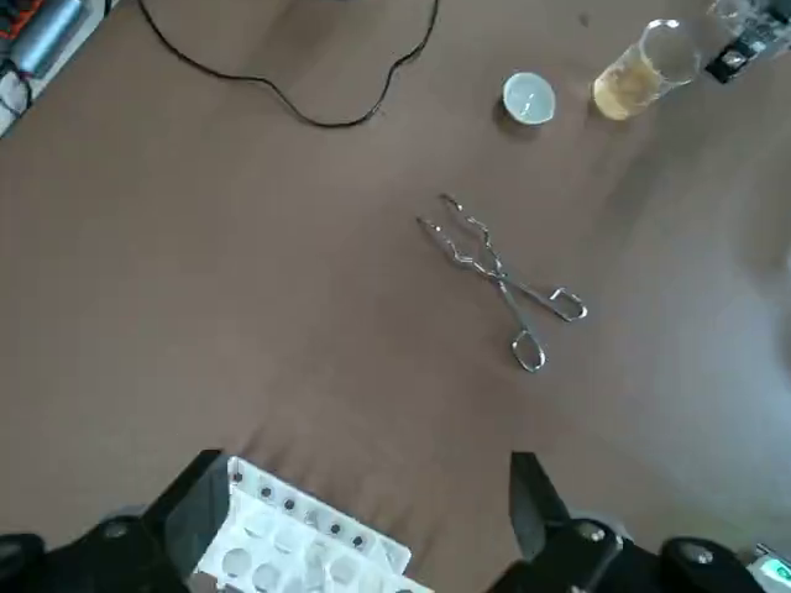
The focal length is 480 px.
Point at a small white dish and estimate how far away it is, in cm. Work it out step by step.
Position in the image: (528, 95)
Edge pixels: (529, 73), (529, 124)
Size in pixels = 124 - 73 = 51 px
Physical size ≈ 6.5 cm
Distance from the camera = focal length * physical size / size in pixels = 480 * 6.5 / 51 = 61.2 cm
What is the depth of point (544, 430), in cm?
56.9
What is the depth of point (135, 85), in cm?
51.2
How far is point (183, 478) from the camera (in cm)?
12.1
